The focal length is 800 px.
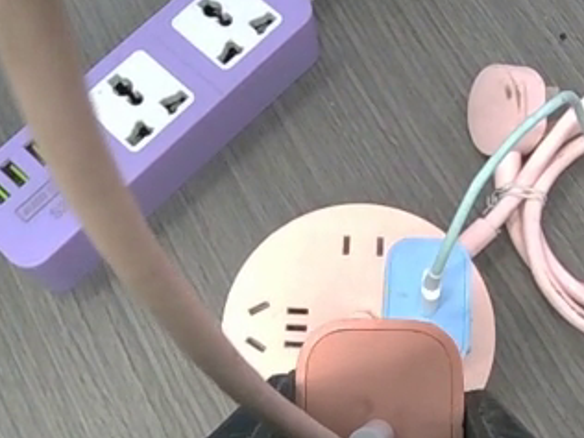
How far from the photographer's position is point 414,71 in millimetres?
362

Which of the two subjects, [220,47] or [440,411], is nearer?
[440,411]

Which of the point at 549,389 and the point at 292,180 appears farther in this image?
the point at 292,180

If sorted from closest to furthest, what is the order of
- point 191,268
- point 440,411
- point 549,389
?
point 440,411 < point 549,389 < point 191,268

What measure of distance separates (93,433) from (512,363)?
0.17 metres

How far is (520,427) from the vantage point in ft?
0.37

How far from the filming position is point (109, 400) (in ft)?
1.05

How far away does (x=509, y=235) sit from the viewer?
0.33 meters

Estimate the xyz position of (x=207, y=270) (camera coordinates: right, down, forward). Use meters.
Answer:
(-0.033, 0.022, 0.336)

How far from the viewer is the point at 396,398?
0.13 meters

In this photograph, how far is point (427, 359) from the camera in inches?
4.99

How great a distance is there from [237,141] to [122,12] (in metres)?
0.09

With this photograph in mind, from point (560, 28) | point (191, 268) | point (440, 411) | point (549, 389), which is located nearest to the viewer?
point (440, 411)

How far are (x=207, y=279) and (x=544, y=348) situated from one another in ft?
0.46

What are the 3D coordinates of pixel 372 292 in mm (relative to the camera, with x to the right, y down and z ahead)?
(30, 28, 295)

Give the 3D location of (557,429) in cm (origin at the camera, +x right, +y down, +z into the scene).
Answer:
(10.4, 8.2, 29.6)

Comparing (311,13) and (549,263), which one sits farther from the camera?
(311,13)

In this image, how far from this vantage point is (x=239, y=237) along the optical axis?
340mm

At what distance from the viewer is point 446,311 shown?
0.794 feet

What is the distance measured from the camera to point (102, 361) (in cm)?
32.7

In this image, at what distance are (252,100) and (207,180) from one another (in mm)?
38

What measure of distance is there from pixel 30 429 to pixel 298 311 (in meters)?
0.12

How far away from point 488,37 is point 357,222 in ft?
0.40
